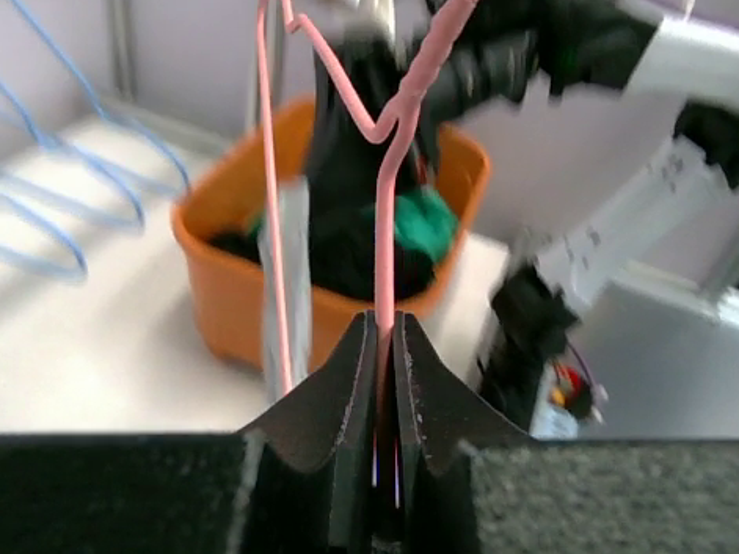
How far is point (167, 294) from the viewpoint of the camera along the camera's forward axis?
2.461ft

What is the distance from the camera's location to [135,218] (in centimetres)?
84.6

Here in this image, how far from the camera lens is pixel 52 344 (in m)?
0.667

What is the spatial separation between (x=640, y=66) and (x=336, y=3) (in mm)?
219

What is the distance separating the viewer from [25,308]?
699 mm

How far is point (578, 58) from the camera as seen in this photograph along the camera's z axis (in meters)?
0.391

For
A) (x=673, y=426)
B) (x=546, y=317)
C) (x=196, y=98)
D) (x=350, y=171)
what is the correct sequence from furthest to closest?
(x=196, y=98) > (x=673, y=426) > (x=546, y=317) > (x=350, y=171)

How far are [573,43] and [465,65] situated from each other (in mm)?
77

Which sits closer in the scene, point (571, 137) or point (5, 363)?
point (5, 363)

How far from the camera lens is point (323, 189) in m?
0.379

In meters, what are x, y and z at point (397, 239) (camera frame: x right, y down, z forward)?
(0.032, -0.042, 0.682)

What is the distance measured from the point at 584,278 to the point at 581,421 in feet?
0.628

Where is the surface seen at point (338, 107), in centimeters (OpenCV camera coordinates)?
(-1.9, -10.3, 37.2)

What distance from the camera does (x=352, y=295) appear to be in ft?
1.944

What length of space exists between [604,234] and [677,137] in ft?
0.375

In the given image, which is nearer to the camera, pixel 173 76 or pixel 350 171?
pixel 350 171

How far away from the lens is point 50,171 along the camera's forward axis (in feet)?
2.940

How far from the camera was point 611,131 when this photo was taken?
824 millimetres

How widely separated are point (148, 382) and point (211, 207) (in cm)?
19.2

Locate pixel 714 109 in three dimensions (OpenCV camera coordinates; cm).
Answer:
(30.8, -15.0, 52.8)

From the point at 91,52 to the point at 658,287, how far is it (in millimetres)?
970

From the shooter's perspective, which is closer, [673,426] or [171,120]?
[673,426]

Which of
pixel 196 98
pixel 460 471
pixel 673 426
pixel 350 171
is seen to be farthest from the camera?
pixel 196 98
